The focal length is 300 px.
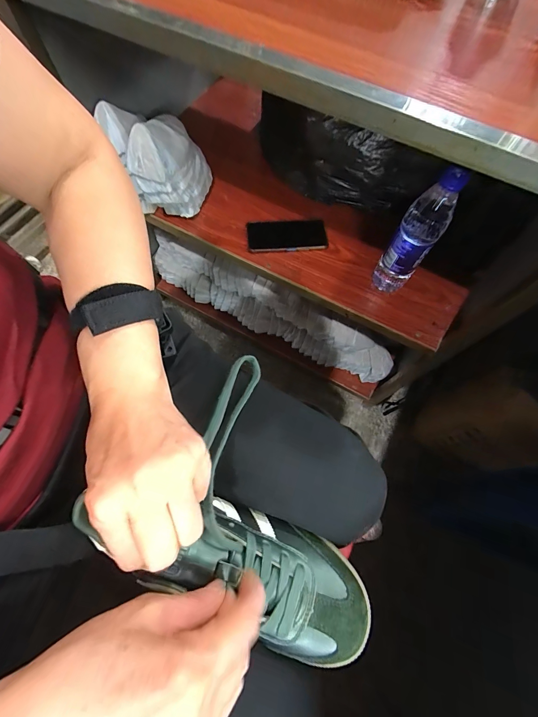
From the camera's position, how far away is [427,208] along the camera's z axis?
0.458 m

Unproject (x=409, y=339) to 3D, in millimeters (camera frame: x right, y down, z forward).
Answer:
(258, -36, 554)

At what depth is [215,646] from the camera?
14.6cm

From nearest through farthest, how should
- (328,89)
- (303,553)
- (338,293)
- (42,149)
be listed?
1. (42,149)
2. (303,553)
3. (328,89)
4. (338,293)

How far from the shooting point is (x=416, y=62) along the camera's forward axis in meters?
0.326

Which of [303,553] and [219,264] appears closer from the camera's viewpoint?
[303,553]

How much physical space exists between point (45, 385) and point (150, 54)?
748mm

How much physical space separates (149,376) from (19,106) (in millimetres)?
180

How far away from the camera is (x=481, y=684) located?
2.597ft

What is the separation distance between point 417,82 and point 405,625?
1.292 metres

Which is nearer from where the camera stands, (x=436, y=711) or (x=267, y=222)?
(x=267, y=222)

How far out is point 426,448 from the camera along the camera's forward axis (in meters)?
0.857

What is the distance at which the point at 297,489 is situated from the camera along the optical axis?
247 millimetres

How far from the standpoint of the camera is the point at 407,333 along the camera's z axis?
1.815ft

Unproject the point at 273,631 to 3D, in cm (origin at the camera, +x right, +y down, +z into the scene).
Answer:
(0.3, 19.1, 21.2)

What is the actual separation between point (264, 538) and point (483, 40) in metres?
0.585

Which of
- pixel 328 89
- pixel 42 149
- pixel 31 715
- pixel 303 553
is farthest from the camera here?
pixel 328 89

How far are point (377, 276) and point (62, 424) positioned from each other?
0.559m

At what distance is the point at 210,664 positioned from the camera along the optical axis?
139 mm

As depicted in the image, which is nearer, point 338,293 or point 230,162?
point 338,293

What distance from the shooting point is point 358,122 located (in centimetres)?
31.1

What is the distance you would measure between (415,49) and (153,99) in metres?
0.590

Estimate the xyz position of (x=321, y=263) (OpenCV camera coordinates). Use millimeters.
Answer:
(106, -192, 614)
